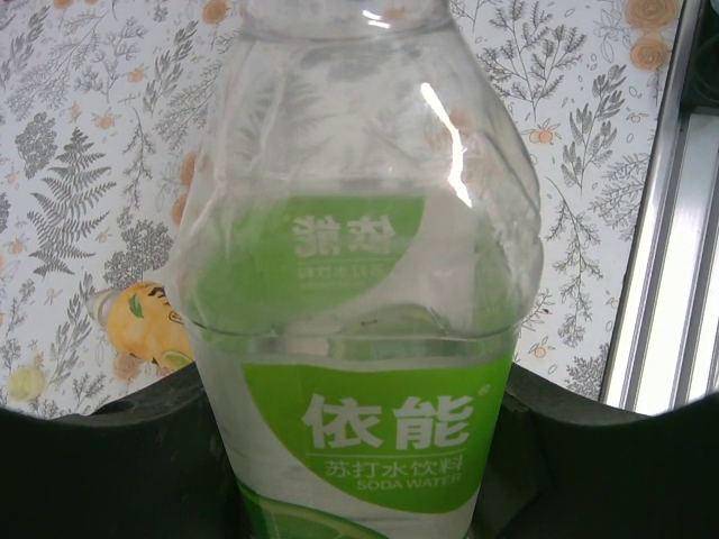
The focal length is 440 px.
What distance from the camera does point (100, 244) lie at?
0.422 m

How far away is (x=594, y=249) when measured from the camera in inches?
12.86

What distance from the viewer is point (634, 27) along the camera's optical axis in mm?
354

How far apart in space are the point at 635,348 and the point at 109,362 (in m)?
0.429

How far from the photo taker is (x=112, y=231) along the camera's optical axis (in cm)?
42.2

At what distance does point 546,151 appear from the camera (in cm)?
34.9

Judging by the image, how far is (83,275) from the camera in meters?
0.419

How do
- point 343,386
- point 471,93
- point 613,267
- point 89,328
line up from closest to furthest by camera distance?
point 343,386
point 613,267
point 471,93
point 89,328

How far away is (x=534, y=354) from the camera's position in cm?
32.1

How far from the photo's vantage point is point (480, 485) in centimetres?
8.6

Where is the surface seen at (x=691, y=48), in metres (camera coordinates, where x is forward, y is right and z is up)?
(0.339, 0.261, 0.172)

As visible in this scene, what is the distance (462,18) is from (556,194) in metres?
0.183

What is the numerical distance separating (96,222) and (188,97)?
154mm

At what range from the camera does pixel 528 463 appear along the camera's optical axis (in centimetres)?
6.9

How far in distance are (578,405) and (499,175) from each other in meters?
0.303

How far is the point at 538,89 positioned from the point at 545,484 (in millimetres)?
369

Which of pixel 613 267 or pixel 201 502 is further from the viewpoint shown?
pixel 613 267

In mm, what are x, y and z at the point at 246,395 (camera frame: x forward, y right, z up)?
(71, -18, -20)

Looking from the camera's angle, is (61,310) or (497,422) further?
(61,310)

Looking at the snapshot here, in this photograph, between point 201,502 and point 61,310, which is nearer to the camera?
point 201,502

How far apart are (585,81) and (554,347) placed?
21.6 centimetres

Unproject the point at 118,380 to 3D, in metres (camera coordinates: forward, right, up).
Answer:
(0.389, -0.211, -0.098)

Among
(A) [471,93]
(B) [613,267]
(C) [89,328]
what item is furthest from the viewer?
(C) [89,328]
